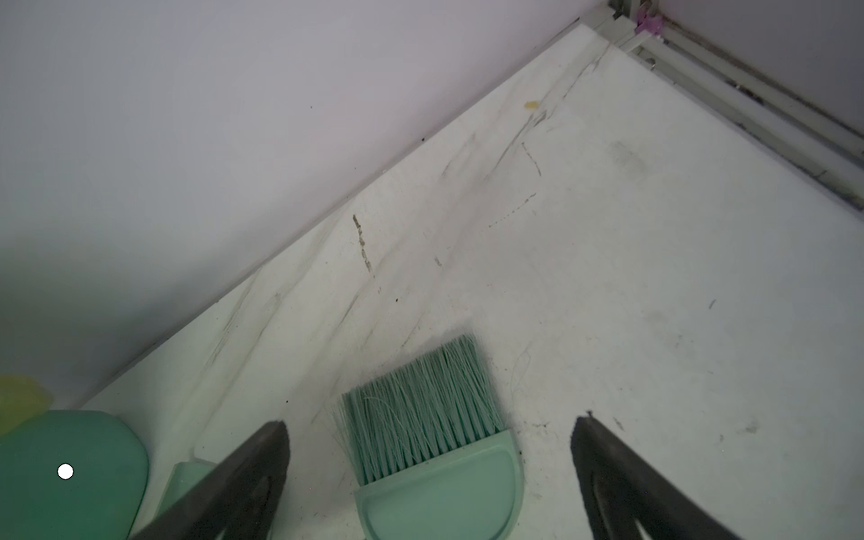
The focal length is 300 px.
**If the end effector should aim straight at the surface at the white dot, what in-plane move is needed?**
342 mm left; 211 mm down.

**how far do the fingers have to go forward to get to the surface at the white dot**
116 mm.

